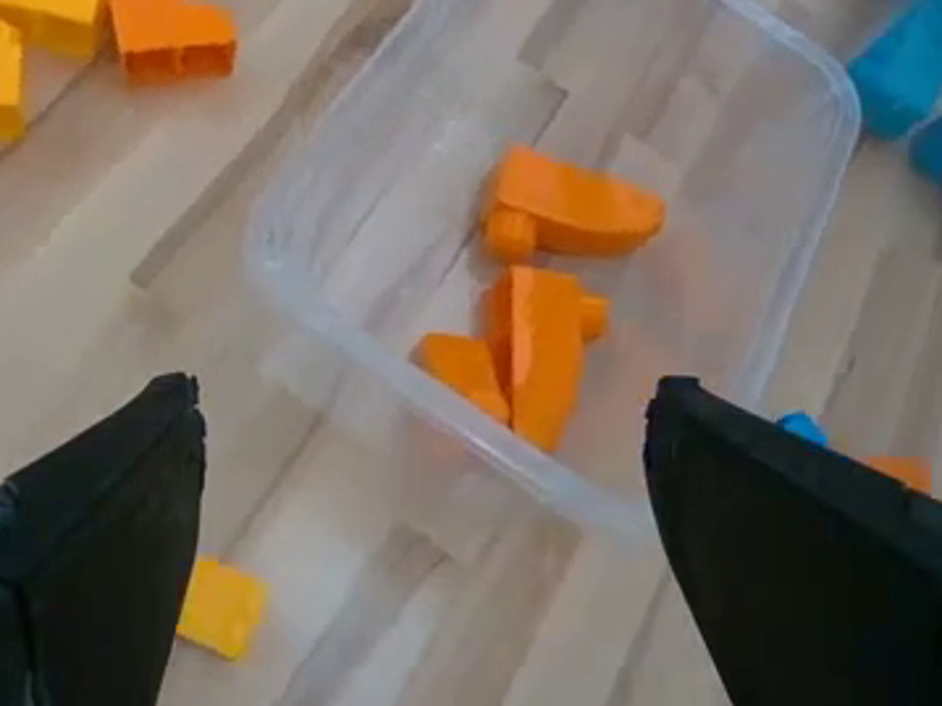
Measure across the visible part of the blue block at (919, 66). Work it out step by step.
Actual size ≈ 5.2 cm
Edge pixels: (886, 33), (941, 89)
Size in the image = √((941 − 886)² + (89 − 33)²) = 78 px
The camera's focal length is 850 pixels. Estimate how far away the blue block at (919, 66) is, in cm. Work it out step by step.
Depth = focal length × actual size ÷ size in the image = 850 × 5.2 ÷ 78 = 56.7 cm
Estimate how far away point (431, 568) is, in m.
0.403
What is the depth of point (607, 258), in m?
0.492
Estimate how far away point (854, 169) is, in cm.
56.1
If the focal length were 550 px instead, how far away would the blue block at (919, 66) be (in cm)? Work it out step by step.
Depth = focal length × actual size ÷ size in the image = 550 × 5.2 ÷ 78 = 36.7 cm
